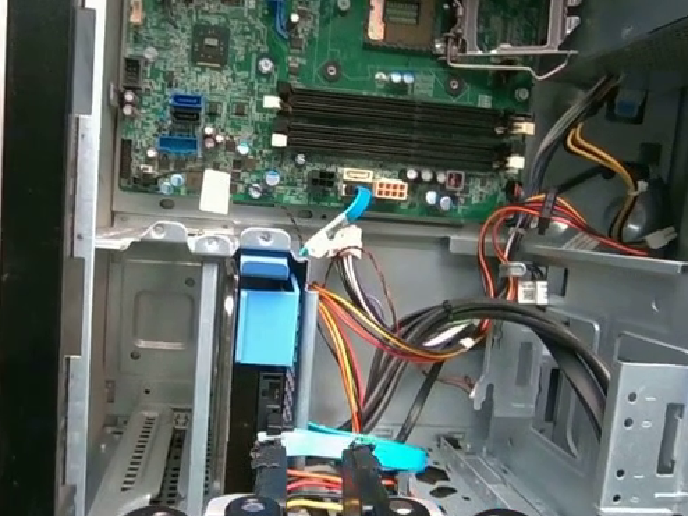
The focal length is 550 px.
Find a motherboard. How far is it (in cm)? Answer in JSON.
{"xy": [291, 70], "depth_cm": 32.8}
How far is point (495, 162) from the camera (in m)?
0.342
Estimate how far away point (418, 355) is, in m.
0.292
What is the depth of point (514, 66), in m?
0.328
